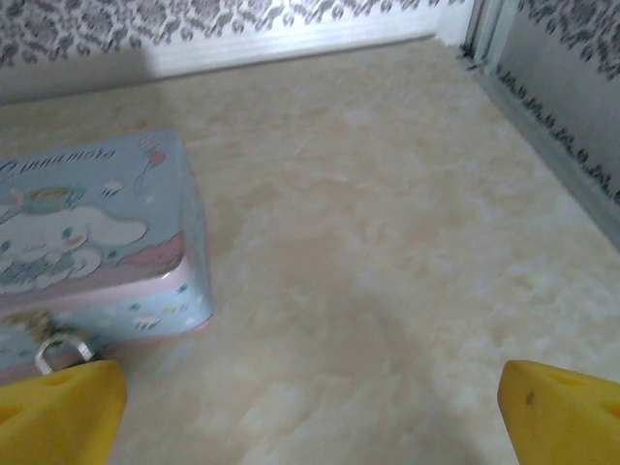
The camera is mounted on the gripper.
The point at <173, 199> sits 23.1 cm from the camera.
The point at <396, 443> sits 21.0 cm from the camera.
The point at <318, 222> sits 31.0 cm from the camera.
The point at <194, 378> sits 23.9 cm from the camera.
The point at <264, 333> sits 25.5 cm from the camera.
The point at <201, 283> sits 24.0 cm from the camera.
